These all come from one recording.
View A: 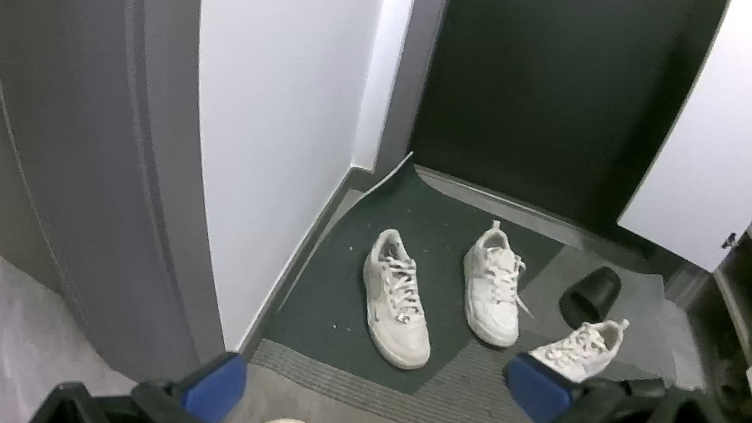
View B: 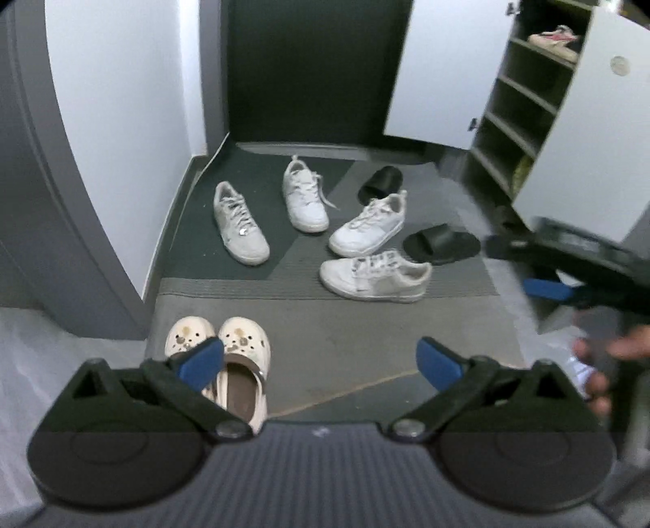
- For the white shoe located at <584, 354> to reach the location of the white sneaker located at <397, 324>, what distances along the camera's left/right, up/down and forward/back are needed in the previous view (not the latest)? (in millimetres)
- left: 367 millimetres, then up: 69 millimetres, then forward: 12 millimetres
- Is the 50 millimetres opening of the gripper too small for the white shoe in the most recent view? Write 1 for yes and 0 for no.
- 1
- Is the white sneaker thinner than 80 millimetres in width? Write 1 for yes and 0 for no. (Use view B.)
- 0
